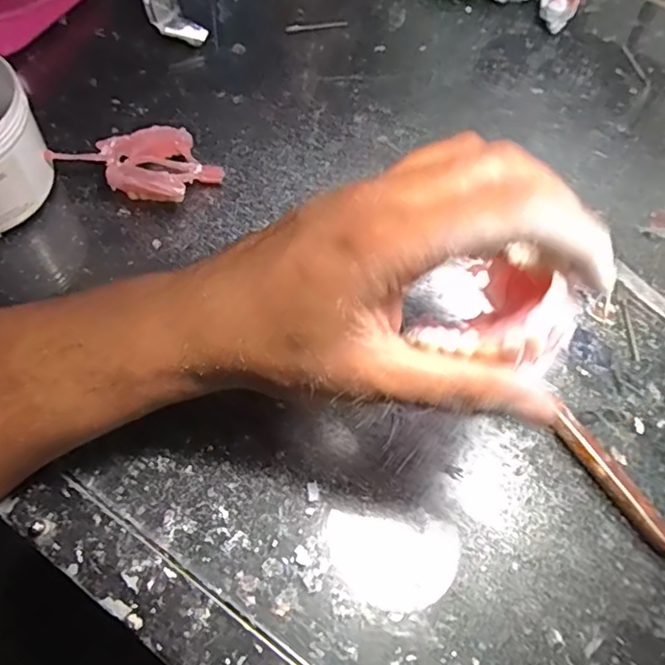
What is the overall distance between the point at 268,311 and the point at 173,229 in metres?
0.169

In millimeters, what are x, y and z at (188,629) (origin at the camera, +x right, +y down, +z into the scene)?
(-62, 128, 228)

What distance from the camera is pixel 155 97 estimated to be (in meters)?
0.396

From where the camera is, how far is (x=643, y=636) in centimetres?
24.4

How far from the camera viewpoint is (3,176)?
30.0 cm

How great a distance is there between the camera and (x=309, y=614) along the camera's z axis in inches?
9.26

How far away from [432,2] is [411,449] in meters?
0.378

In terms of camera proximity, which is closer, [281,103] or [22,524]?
[22,524]

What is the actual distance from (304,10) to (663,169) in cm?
28.6

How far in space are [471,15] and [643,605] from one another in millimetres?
432

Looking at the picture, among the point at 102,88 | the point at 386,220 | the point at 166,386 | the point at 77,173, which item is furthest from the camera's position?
the point at 102,88

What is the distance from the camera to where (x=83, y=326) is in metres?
0.212

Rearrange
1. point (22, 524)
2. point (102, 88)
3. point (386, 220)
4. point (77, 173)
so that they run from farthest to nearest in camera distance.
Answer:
1. point (102, 88)
2. point (77, 173)
3. point (22, 524)
4. point (386, 220)

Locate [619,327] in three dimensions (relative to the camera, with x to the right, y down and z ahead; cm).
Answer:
(15.8, -0.1, 32.7)

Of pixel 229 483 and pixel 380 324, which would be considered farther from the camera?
pixel 229 483

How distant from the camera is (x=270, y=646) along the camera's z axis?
228 mm

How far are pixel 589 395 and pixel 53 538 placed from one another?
276 millimetres

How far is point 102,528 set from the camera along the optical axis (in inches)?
9.68

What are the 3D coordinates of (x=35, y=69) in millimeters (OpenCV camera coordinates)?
(-212, -185, 407)

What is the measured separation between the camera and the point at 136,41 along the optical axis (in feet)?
1.365

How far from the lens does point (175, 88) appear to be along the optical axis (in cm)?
40.6

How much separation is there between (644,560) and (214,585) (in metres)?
0.198
